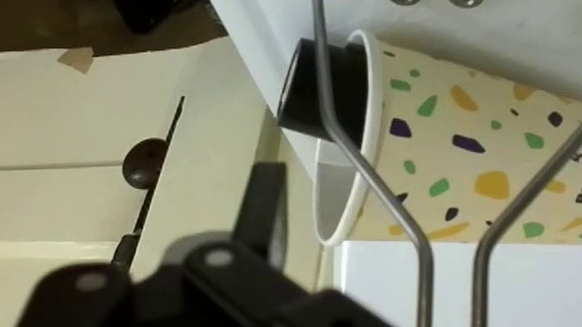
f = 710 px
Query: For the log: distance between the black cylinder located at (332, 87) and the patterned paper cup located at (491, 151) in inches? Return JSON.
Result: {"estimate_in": 2.5}
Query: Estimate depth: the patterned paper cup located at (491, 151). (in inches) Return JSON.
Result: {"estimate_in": 10.0}
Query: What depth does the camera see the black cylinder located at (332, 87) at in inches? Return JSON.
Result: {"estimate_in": 10.7}
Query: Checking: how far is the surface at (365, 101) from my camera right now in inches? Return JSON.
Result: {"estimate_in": 10.7}
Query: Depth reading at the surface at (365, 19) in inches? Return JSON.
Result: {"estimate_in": 11.0}
